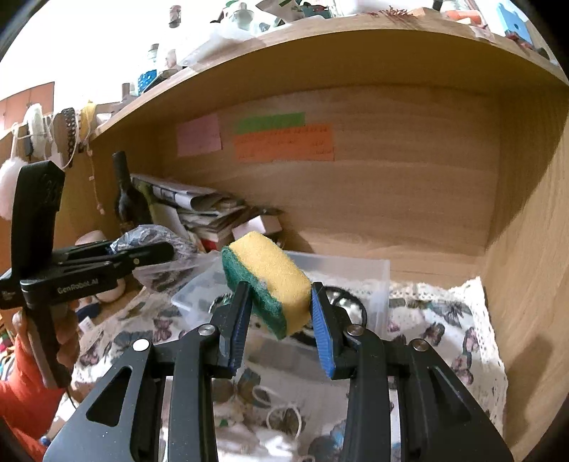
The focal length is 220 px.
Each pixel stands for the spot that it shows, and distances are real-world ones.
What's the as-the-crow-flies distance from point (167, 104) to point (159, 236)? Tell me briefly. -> ~8.6in
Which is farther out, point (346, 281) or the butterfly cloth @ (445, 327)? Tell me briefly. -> Probably point (346, 281).
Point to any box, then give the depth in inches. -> (373, 284), 12.8in
